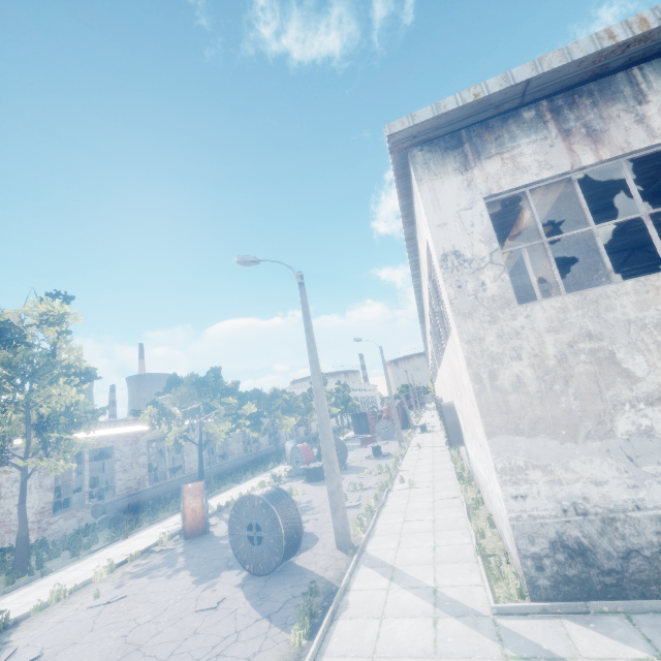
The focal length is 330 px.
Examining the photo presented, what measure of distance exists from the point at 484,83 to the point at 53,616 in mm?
17023

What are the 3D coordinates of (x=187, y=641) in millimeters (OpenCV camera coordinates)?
(-2894, 6301, 6688)

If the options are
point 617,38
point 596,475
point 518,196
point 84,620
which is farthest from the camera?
point 518,196

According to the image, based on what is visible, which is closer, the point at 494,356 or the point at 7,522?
the point at 494,356

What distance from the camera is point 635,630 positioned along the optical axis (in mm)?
4992

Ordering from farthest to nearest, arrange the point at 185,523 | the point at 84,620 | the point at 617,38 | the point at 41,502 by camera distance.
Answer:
the point at 41,502 > the point at 185,523 > the point at 84,620 > the point at 617,38

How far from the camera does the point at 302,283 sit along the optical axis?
11.8 m

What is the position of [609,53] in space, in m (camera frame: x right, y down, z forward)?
(5.73, -5.69, 6.78)

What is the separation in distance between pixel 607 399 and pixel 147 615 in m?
11.3

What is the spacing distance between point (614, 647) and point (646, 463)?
2890mm

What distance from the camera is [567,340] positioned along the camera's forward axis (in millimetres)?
6547

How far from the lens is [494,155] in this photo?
763cm

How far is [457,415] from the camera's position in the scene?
46.7 ft

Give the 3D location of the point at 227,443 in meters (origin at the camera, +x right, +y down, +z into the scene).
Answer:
(-10.30, 11.33, 33.12)

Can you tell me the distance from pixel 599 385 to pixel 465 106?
648 cm

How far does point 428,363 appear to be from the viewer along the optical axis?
6631 centimetres

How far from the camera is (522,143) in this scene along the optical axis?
749 cm

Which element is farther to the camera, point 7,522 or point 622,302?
point 7,522

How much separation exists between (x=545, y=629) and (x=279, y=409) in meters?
28.6

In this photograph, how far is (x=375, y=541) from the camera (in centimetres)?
989

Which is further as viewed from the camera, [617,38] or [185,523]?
[185,523]

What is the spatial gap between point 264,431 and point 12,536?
19081mm

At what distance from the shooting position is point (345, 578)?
775cm
